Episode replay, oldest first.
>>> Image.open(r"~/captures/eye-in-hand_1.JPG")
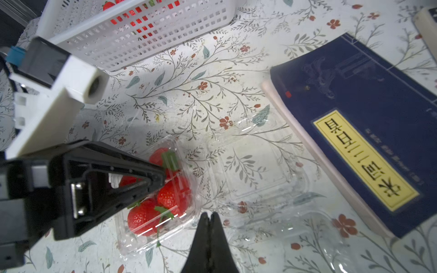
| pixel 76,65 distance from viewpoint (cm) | 11.6 |
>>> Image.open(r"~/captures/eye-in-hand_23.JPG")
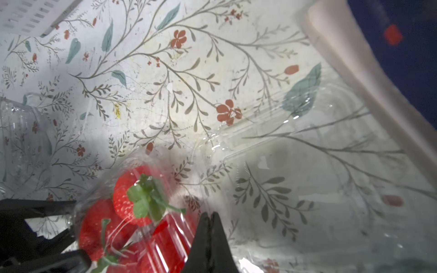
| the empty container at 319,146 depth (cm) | 9.5 |
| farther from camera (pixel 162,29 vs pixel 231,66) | pixel 162,29 |
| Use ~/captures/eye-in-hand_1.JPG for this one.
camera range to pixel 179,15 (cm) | 23.6 |
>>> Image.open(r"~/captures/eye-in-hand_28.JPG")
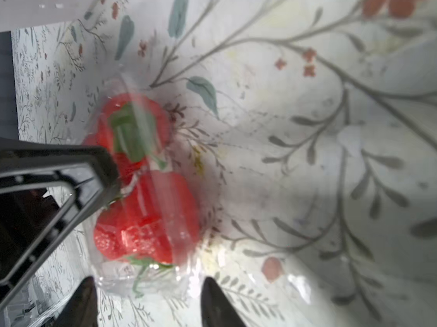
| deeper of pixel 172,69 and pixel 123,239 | pixel 172,69 |
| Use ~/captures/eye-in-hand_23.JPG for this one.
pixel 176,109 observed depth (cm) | 13.3 |
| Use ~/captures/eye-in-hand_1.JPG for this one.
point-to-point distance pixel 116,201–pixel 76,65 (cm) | 11.1 |
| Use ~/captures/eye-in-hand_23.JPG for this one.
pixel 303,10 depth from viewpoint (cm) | 9.9 |
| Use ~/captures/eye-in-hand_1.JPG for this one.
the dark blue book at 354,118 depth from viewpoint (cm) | 16.2 |
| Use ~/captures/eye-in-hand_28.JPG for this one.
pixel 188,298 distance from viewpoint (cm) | 15.3 |
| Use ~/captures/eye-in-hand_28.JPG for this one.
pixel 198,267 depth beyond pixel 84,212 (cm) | 4.3 |
